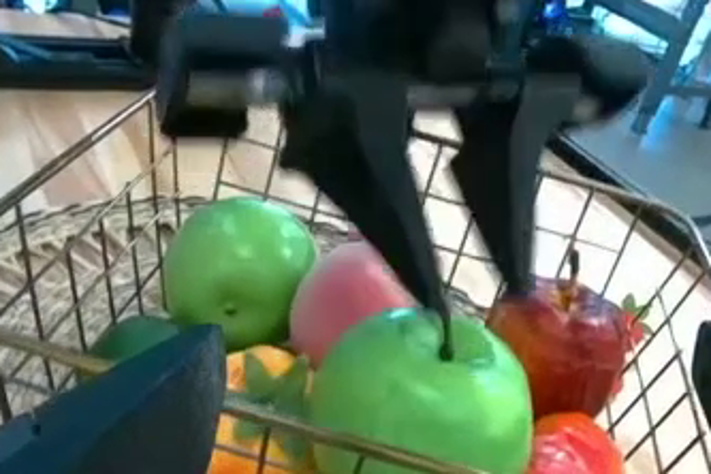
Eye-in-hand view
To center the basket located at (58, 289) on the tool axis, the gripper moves 21 cm left and 11 cm down.
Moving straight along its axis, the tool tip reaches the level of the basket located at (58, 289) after 27 cm.
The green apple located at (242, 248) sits 24 cm from the gripper's fingertips.
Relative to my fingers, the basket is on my left.
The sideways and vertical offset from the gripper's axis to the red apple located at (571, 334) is 6 cm right and 10 cm down.
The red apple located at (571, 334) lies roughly 23 cm from the fingertips.
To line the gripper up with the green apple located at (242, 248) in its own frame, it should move 9 cm left and 6 cm down.
